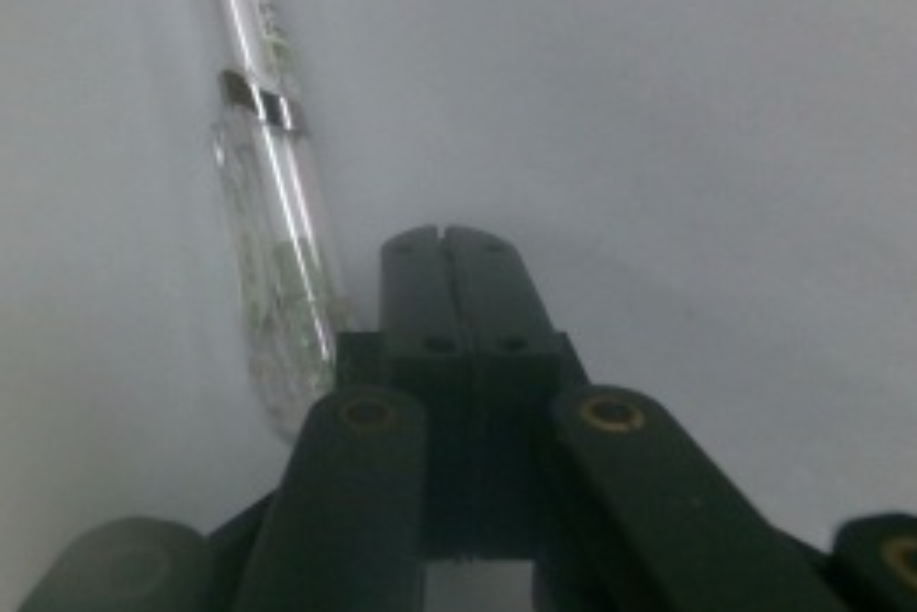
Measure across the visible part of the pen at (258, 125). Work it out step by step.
True span ≈ 1.4 cm
Edge pixels: (213, 133), (303, 118)
Span in pixels = √((303 − 213)² + (133 − 118)²) = 91 px
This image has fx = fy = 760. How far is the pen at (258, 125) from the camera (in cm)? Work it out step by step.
Depth = focal length × true span ÷ span in pixels = 760 × 1.4 ÷ 91 = 11.7 cm
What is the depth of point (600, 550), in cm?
6.0
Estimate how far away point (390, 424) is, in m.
0.07
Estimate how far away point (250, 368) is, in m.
0.11
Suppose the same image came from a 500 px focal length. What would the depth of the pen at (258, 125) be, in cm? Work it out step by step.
Depth = focal length × true span ÷ span in pixels = 500 × 1.4 ÷ 91 = 7.7 cm
